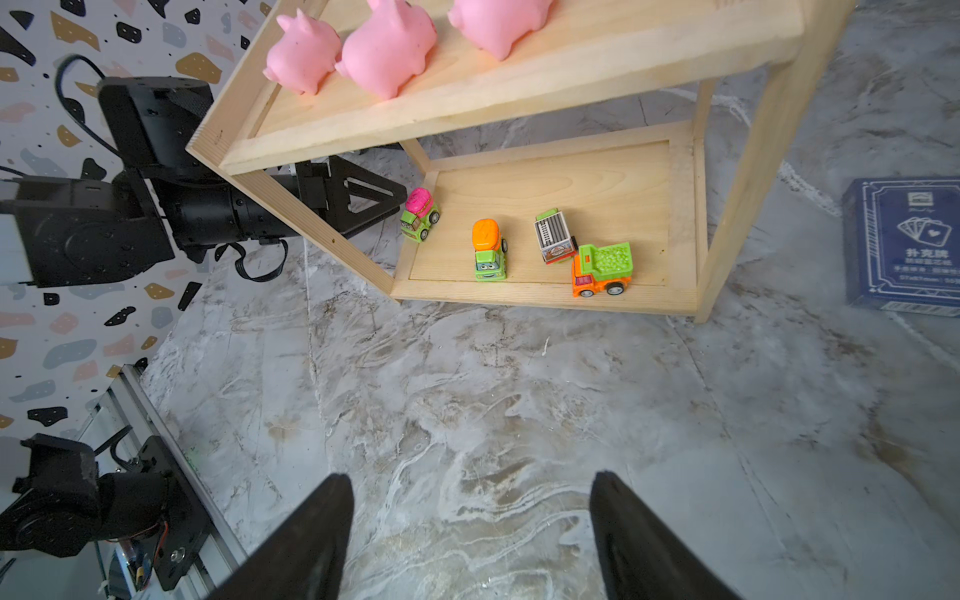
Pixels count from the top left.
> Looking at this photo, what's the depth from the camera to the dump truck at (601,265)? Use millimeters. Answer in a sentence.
From the lens, the dump truck at (601,265) is about 263 mm away.
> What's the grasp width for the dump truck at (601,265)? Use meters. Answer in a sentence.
The dump truck at (601,265) has a width of 0.044 m.
